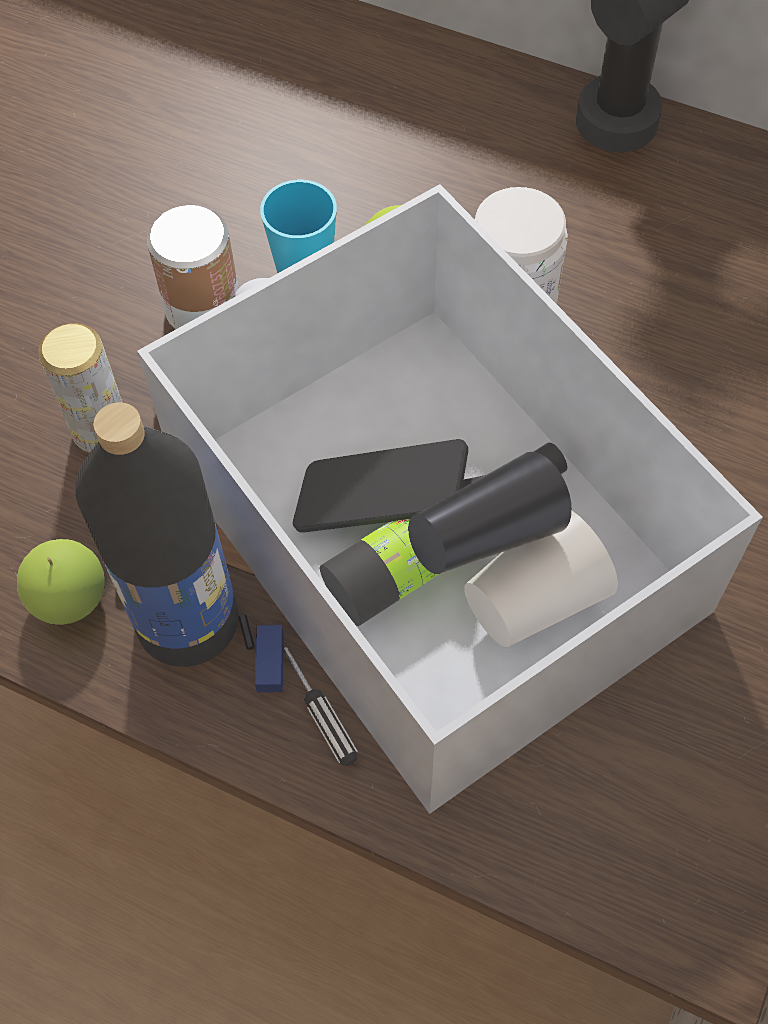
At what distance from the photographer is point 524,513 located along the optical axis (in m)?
0.991

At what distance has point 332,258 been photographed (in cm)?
109.0

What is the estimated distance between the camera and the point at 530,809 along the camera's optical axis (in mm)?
1025

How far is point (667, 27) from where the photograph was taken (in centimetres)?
132.0

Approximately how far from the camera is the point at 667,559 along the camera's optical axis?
1.112 metres

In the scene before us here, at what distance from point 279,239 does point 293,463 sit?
20.3 centimetres

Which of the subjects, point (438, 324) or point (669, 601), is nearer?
point (669, 601)

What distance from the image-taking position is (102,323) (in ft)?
4.130

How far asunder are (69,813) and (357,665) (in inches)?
40.92

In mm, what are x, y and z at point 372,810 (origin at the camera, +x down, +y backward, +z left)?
(236, -1026, 9)

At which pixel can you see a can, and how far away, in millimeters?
(191,262), 1154 millimeters

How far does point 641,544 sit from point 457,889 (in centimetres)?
34.0

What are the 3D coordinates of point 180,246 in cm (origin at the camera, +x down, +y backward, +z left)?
(-23.8, -116.2, 18.2)

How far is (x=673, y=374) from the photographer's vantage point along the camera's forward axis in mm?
1222

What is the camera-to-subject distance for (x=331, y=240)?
1201 millimetres

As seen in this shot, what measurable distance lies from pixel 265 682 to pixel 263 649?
0.029 m

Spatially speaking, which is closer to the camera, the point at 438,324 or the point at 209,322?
the point at 209,322
